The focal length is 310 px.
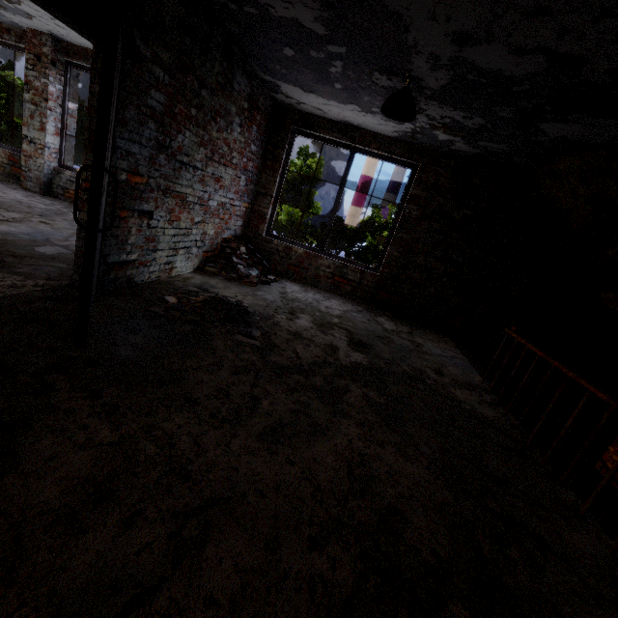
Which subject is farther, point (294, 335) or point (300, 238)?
point (300, 238)

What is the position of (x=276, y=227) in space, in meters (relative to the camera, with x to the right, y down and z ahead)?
(-2.35, -5.92, 22.42)

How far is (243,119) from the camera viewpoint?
16.4 ft

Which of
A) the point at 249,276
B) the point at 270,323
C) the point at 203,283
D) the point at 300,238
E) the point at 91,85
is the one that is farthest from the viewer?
the point at 300,238

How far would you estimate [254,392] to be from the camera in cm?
244

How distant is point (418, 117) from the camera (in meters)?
4.57

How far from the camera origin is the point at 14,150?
731 centimetres

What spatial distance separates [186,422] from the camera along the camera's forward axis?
1.93 m

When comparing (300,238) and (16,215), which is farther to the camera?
(300,238)

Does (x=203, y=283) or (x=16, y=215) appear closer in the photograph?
(x=203, y=283)

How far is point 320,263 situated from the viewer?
6582 millimetres

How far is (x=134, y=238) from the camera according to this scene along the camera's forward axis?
3.52 m

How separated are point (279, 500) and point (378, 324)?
4112 millimetres

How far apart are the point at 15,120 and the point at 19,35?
25777 mm

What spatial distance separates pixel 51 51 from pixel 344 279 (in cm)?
760

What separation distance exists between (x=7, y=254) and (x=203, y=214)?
7.70ft

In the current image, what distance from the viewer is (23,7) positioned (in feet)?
17.3

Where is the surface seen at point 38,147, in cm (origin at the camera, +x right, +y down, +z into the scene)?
(-601, -359, 685)

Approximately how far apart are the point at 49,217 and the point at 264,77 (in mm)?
4448

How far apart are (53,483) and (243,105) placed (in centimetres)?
527

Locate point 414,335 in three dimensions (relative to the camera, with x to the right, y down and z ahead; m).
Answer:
(1.88, 0.47, 5.50)

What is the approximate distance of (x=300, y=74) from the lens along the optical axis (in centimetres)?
442

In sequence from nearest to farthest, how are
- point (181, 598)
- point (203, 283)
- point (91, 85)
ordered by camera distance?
point (181, 598) < point (91, 85) < point (203, 283)
